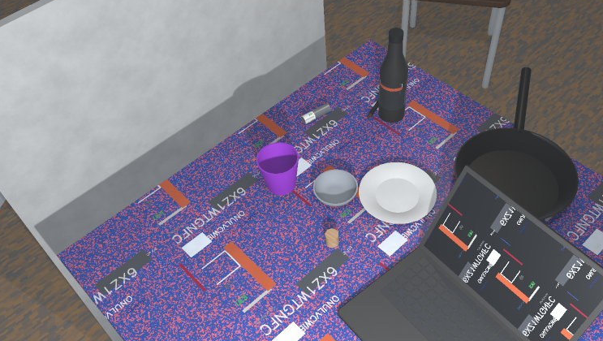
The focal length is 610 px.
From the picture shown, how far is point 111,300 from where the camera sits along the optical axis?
114.2 cm

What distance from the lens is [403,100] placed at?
133.7 cm

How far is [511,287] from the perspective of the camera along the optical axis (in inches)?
40.41

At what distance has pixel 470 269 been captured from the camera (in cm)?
107.9

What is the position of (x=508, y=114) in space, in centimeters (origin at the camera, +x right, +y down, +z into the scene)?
(89.7, -24.4, 262.1)

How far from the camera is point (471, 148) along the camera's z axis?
1.28m

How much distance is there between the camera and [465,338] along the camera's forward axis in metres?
1.03

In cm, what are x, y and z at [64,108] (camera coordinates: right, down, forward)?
(-49.0, -12.8, 126.5)

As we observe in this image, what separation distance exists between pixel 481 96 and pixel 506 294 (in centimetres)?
181.0

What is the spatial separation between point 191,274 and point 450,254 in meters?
0.49

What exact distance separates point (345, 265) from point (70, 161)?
0.66m

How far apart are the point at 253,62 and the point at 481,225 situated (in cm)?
79.0

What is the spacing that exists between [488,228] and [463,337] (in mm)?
191

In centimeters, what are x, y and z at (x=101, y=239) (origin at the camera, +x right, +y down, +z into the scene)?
(-40.3, 13.8, 123.3)

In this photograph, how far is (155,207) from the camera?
1.27m

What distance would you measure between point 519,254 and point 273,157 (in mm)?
524

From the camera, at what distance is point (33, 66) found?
3.823 feet

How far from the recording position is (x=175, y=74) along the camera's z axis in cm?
142.6
